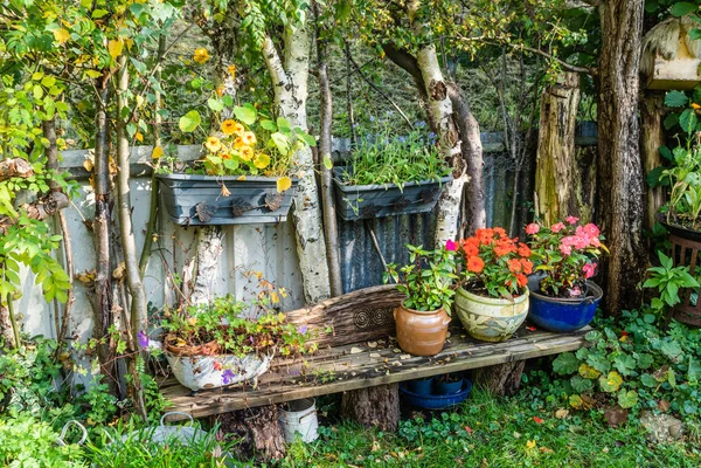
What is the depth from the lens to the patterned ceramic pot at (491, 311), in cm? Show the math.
Edge pixels: (454, 308), (529, 308)
Actual size across the line of sight ≈ 39.2 cm
Apparent size = 529 - 454 = 75 px
Focal length ≈ 590 px
Distance = focal length * actual size / apparent size = 590 * 39.2 / 75 = 308.4 cm
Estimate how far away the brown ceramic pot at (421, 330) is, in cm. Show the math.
Edge pixels: (393, 319), (450, 319)
Actual size across the line of sight ≈ 28.7 cm
Apparent size = 450 - 393 = 57 px
Distance = focal length * actual size / apparent size = 590 * 28.7 / 57 = 297.1 cm
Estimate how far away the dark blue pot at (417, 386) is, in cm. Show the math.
Edge pixels: (405, 386), (432, 385)
Actual size across the line of sight ≈ 15.6 cm
Apparent size = sqrt((432 - 405)^2 + (386 - 385)^2) = 27 px
Distance = focal length * actual size / apparent size = 590 * 15.6 / 27 = 340.9 cm
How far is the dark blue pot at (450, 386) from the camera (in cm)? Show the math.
Edge pixels: (435, 387), (462, 386)
Actual size across the line of sight ≈ 16.0 cm
Apparent size = sqrt((462 - 435)^2 + (387 - 386)^2) = 27 px
Distance = focal length * actual size / apparent size = 590 * 16.0 / 27 = 349.6 cm
